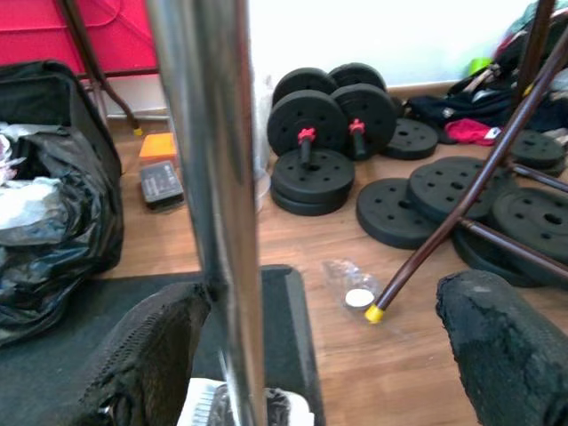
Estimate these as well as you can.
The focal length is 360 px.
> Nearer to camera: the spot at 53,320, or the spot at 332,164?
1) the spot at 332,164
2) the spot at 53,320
2
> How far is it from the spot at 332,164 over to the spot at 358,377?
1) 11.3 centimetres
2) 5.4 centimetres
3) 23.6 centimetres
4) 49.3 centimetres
4
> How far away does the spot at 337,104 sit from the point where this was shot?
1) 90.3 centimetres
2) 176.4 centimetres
1
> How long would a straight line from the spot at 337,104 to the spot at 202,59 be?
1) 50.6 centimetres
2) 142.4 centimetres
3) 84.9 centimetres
3
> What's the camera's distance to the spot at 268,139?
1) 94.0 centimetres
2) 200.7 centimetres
1
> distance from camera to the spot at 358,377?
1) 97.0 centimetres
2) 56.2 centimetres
2
